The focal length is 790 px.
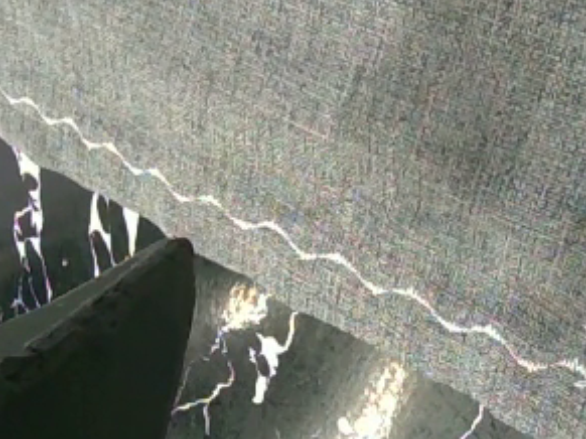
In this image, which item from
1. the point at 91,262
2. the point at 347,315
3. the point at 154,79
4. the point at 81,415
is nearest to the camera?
the point at 81,415

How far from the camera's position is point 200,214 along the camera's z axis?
236 millimetres

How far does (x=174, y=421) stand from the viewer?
28.2 cm

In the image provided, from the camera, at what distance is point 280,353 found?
231mm

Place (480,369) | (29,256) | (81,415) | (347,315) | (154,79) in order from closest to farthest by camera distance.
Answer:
(81,415), (480,369), (347,315), (154,79), (29,256)

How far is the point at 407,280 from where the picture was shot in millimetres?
188

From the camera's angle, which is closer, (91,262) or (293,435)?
(293,435)

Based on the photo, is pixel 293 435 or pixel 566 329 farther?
pixel 293 435

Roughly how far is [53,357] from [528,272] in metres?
0.101

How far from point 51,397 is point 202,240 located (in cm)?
13.9

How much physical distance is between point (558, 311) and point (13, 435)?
0.110 m

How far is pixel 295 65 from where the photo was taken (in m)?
0.193

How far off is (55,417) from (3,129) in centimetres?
22.1

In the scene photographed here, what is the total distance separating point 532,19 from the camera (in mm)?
146

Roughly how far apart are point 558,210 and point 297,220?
0.075m

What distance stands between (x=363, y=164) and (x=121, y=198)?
0.103 meters

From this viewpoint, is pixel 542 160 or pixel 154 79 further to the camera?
pixel 154 79

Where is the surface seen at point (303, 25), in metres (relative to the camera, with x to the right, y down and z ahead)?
(0.002, -0.046, 0.188)

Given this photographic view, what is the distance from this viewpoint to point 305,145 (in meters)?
0.199

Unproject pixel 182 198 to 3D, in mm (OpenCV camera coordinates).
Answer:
(-32, -7, 240)

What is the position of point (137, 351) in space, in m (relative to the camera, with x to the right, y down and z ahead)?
(-0.023, 0.020, 0.129)

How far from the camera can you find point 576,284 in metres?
0.157

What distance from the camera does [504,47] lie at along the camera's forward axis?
15.2cm
